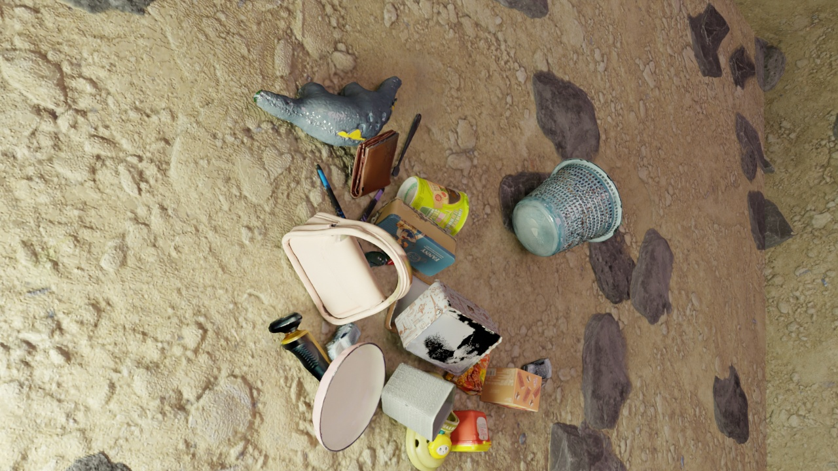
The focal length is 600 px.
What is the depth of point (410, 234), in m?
1.147
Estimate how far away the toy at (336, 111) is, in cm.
111.4
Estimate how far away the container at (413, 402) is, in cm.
111.3
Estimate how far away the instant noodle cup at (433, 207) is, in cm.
122.8
